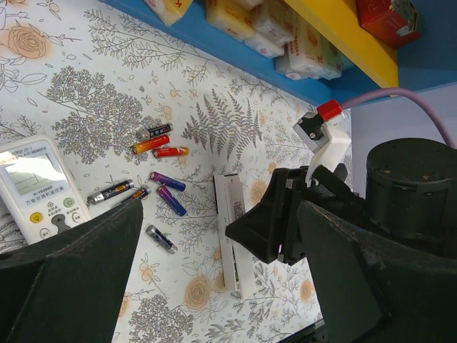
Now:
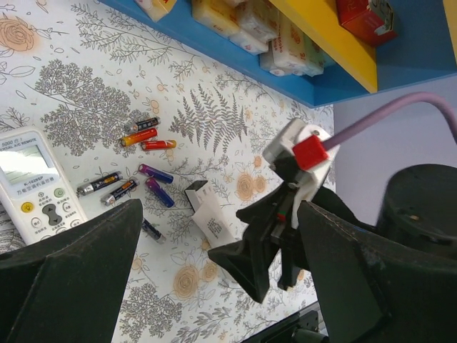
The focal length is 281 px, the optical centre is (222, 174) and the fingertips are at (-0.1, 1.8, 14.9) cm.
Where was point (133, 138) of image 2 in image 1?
[144, 145]
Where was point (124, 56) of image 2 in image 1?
[137, 62]
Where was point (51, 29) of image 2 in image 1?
[63, 36]
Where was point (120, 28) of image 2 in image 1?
[133, 34]
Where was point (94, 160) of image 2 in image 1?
[105, 168]
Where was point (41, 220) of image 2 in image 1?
[49, 231]
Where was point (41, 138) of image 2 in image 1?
[51, 147]
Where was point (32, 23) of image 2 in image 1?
[45, 30]
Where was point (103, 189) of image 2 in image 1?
[114, 198]
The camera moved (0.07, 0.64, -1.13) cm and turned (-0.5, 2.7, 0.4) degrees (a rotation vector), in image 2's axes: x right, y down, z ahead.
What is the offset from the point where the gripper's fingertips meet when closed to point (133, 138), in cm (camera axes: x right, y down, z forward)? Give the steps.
In image 1: (144, 145)
Lens distortion: small
Without the rotation = (144, 145) rotated by (0.5, -2.7, -0.4) degrees = (129, 143)
Shift in y = 143 − 138 = 5 px, too small to triangulate
Depth by eye ≈ 30.1 cm
Right of the camera ≈ -9.7 cm
Down from the camera ≈ -3.9 cm
Offset = (right, down, depth) − fingertips = (-9.7, -3.9, 30.1) − (-0.1, 1.8, 14.9) = (-9.6, -5.7, 15.2) cm
Is that point where the fingertips would close? no
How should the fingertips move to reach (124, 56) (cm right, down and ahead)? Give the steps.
In image 1: (137, 62)
Lens distortion: small
Without the rotation = (137, 62) rotated by (0.5, -2.7, -0.4) degrees = (121, 58)
Shift in x = 121 − 124 = -3 px, too small to triangulate
Depth by eye ≈ 30.9 cm
Right of the camera = (x − centre x) × depth ÷ focal length = (124 − 222) × 30.9 ÷ 281 = -10.8 cm
Down from the camera = (y − centre y) × depth ÷ focal length = (56 − 174) × 30.9 ÷ 281 = -13.0 cm
Offset = (right, down, depth) − fingertips = (-10.8, -13.0, 30.9) − (-0.1, 1.8, 14.9) = (-10.7, -14.8, 16.0) cm
Is that point where the fingertips would close? no
